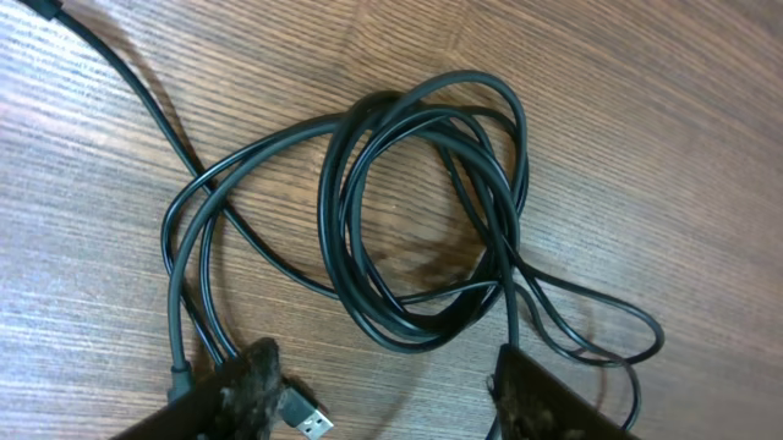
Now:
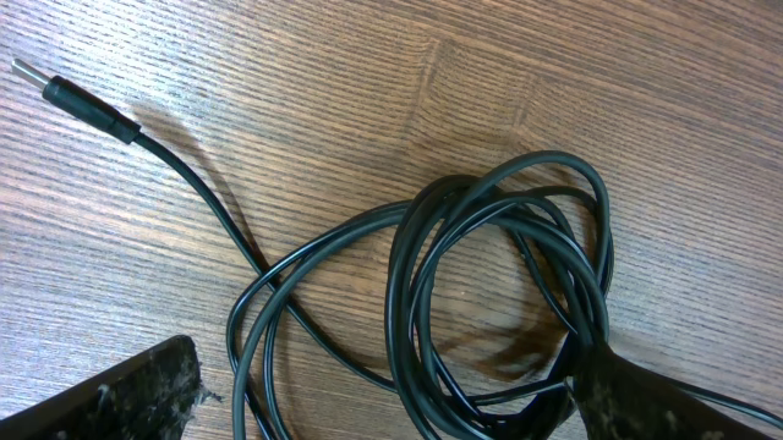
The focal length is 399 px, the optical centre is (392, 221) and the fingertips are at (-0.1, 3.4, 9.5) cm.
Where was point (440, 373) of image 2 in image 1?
[369, 271]
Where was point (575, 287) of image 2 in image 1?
[494, 204]
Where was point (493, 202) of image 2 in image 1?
[419, 111]
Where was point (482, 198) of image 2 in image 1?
[410, 109]
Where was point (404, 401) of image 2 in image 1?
[337, 291]
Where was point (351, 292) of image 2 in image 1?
[288, 201]
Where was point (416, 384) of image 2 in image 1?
[348, 275]
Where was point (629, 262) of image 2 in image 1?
[542, 186]
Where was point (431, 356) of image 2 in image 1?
[360, 253]
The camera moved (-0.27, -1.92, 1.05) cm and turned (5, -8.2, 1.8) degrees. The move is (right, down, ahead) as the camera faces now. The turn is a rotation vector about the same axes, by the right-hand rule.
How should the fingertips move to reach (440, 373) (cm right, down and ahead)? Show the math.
In image 1: (369, 271)
Lens distortion: small
Without the rotation = (369, 271) rotated by (-5, 8.2, -1.8) degrees = (428, 307)
Parallax in y = 307 - 373 = -66 px
Pixels from centre = 307 - 221 = 86 px
Depth = (focal length · move down - pixels from centre · move ahead) / parallax = (399 · (-1.92) - 86 · 1.05) / (-66) = (-766.08 - 90.3) / (-66) = -856.38 / (-66) = 13.0 cm
Right of the camera = (x - centre x) · depth / focal length = (440 - 392) · 13.0 / 399 = 1.6 cm
Down from the camera = (y - centre y) · depth / focal length = (373 - 221) · 13.0 / 399 = 5.0 cm
Offset = (right, down, depth) - fingertips = (1.6, 5.0, 13.0) - (-0.1, 3.4, 9.5) = (1.7, 1.6, 3.5) cm
Between the fingers? no
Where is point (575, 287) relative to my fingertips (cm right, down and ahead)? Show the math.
In image 1: (494, 204)
Lens distortion: small
Without the rotation = (494, 204) rotated by (-5, 8.2, -1.8) degrees = (558, 235)
Parallax in y = 235 - 287 = -52 px
Pixels from centre = 235 - 221 = 14 px
Depth = (focal length · move down - pixels from centre · move ahead) / parallax = (399 · (-1.92) - 14 · 1.05) / (-52) = (-766.08 - 14.7) / (-52) = -780.78 / (-52) = 15.0 cm
Right of the camera = (x - centre x) · depth / focal length = (575 - 392) · 15.0 / 399 = 6.9 cm
Down from the camera = (y - centre y) · depth / focal length = (287 - 221) · 15.0 / 399 = 2.5 cm
Offset = (right, down, depth) - fingertips = (6.9, 2.5, 15.0) - (-0.1, 3.4, 9.5) = (7.0, -0.9, 5.5) cm
Between the fingers? no
